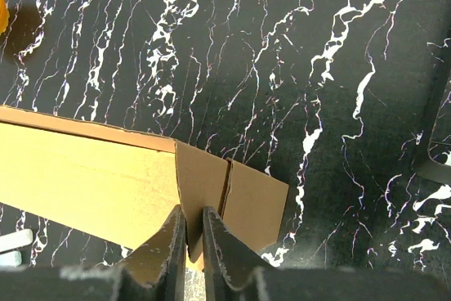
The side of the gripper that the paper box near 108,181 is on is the left.
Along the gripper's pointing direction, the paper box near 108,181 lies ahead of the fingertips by 0.042m.
